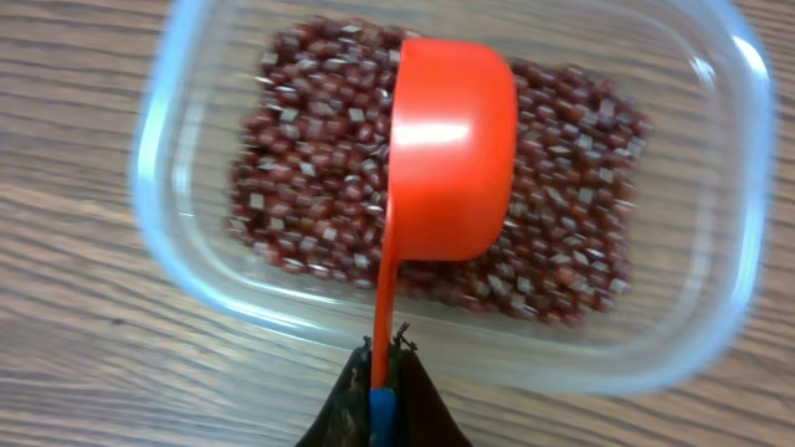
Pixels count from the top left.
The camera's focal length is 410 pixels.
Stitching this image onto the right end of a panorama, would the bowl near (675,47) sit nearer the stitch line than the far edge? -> no
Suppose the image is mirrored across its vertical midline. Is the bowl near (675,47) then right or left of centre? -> left
